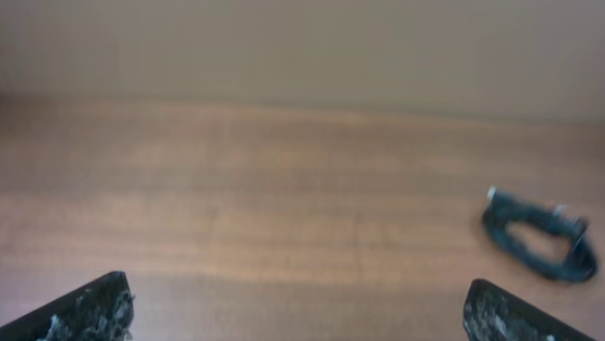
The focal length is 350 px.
The distance from the camera to the spot at (512, 224) comes out to 0.43 meters.
Between the spot at (338, 171) and the spot at (426, 40), the one that comes first in depth is the spot at (338, 171).
The spot at (179, 235) appears at a camera distance of 0.38 meters.
The Euclidean distance from the spot at (253, 133) to the spot at (338, 171) measures 0.16 meters.
The camera is separated from the spot at (56, 307) by 0.07 meters.
